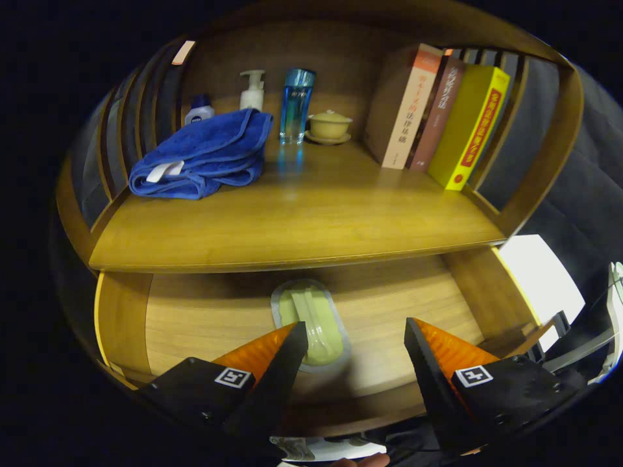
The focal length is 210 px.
Distance from the pulled-out drawer at (193, 318) to the blue towel at (206, 152)?

24.2 centimeters

Tell me if pixel (231, 203) is nearer to the camera than 30 centimeters. Write 1 for yes and 0 for no.

1

Find the depth of pixel (219, 131).

22.8 centimeters

Order the pulled-out drawer at (193, 318) and the tabletop at (297, 220) by distance to the camera: which is closest?

The tabletop

Which is nearer in depth, pixel (468, 217) or pixel (354, 231)?

Pixel (354, 231)

